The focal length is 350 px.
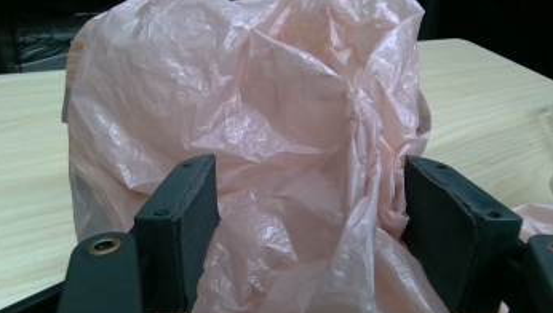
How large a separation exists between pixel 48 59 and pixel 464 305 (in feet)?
6.840

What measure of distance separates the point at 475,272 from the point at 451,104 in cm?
44.4

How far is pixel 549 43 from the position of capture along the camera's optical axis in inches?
46.66

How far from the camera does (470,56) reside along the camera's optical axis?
62.1 cm

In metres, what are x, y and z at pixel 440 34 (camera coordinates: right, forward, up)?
(0.749, 1.585, 0.558)

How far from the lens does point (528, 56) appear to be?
125.6 centimetres

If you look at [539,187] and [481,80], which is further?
[481,80]

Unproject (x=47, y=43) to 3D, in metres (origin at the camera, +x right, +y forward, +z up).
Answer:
(-1.214, 1.848, 0.596)

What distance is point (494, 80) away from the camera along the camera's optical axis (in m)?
0.545

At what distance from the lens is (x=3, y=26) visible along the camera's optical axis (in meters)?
1.491

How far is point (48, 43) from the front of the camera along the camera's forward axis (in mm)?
1850

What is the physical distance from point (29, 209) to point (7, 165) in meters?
0.060

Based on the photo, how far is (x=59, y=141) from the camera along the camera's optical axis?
30.8 cm

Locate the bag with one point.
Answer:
[261, 133]

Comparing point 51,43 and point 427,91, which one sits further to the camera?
point 51,43

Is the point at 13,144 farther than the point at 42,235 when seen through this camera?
Yes

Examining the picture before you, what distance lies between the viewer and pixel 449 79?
1.744ft

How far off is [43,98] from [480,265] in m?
0.411
